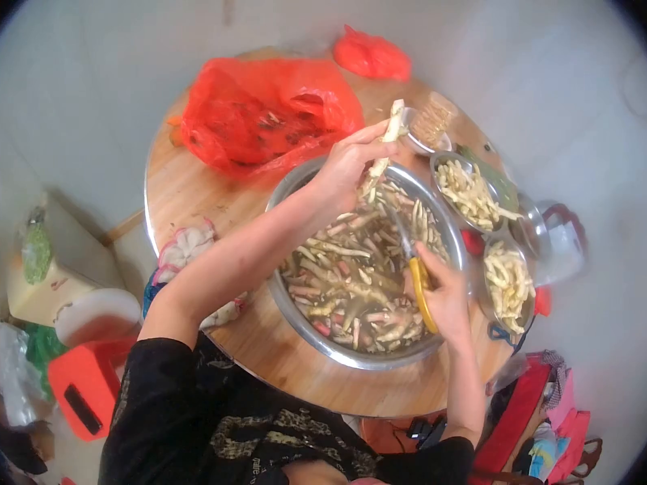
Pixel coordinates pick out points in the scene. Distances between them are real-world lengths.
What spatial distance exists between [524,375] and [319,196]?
1.914 meters

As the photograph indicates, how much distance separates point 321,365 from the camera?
391 millimetres

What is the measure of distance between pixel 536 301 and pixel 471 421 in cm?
114.8

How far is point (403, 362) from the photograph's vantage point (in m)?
0.318

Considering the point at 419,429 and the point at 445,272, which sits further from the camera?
the point at 419,429

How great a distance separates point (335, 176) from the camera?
284 mm

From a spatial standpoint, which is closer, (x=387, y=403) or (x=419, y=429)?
(x=387, y=403)

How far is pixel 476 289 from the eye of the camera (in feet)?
1.788

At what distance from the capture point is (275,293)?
317mm

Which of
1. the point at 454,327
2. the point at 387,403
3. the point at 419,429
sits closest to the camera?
the point at 454,327

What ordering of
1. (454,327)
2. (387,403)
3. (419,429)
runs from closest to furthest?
(454,327) < (387,403) < (419,429)

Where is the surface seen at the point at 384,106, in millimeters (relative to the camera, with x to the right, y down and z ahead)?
(215, -479, 763)

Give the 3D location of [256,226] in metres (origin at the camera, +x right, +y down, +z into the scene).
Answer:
(-0.077, -0.019, 0.280)

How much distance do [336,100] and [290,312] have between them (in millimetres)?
376

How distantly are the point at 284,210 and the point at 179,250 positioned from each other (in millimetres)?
220

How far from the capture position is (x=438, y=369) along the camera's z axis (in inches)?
17.65

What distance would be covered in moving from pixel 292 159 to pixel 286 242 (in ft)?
0.766

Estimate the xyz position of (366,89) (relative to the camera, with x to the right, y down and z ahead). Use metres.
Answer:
(0.154, -0.542, 0.752)

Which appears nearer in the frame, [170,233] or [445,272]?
[445,272]

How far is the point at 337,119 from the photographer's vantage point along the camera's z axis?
1.321 feet

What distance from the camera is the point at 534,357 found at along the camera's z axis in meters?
1.096

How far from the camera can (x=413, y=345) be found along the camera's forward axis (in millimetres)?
352

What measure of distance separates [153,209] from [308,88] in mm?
391
